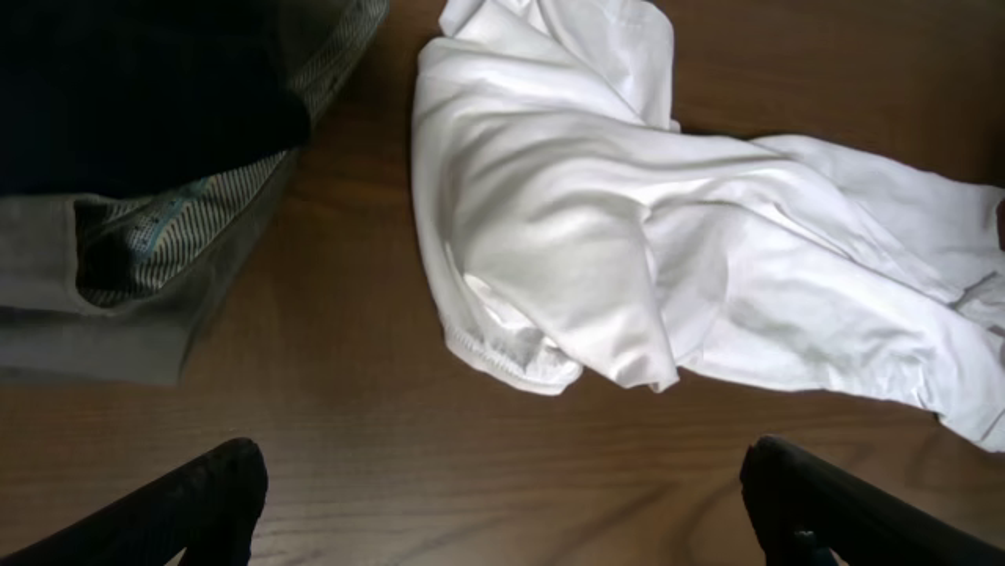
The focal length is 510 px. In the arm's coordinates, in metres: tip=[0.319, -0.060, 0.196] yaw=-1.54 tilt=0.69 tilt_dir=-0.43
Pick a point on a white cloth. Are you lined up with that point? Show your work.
White cloth: pixel (765, 261)
Spot straight below the gripper: (375, 395)
Gap right in the image ≈ 0.266 m
Gap up in the image ≈ 0.094 m
Image right, in the arm's axes = (cos(yaw), sin(yaw)) = (cos(-1.54), sin(-1.54)) = (0.031, -1.000)
Image up, in the arm's axes = (-sin(yaw), cos(yaw)) = (1.000, 0.031)
Move = gap right · image right + gap up · image up = 0.266 · (0.031, -1.000) + 0.094 · (1.000, 0.031) = (0.102, -0.263) m
Goal = tip + move = (0.319, -0.060) + (0.102, -0.263) = (0.421, -0.323) m
Distance to move = √(0.102² + (-0.263)²) = 0.282 m
Lined up (within 0.02 m)? 0.282 ≥ 0.02, so no
